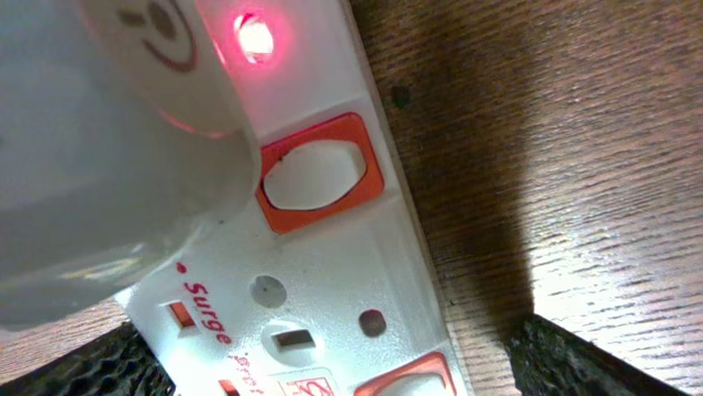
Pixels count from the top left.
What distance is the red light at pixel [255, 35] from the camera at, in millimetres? Its depth is about 54mm.
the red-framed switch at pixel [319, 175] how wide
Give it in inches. roughly 0.6in
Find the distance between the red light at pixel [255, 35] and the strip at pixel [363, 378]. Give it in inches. approx 2.7in
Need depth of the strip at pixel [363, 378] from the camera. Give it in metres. Somewhere near 0.076m.
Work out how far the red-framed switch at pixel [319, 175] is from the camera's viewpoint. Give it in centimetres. I'd say 6.0cm.
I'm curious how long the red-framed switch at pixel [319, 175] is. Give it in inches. Looks like 0.9in.
